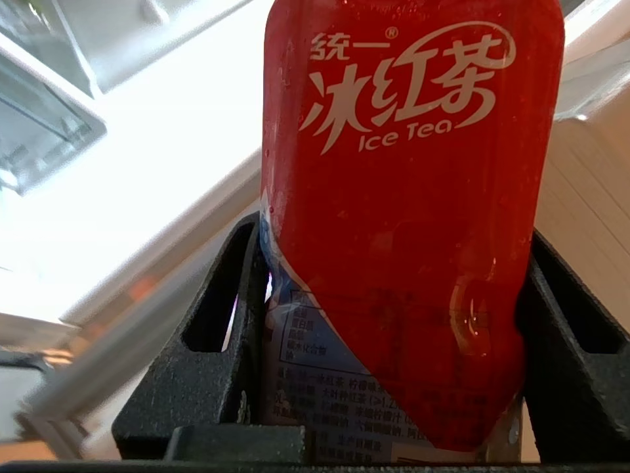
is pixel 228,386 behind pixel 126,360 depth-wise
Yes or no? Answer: no
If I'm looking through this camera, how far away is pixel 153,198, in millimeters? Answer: 332
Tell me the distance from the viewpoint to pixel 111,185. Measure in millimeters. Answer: 352
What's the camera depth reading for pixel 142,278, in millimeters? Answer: 327
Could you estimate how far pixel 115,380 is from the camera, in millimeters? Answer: 274
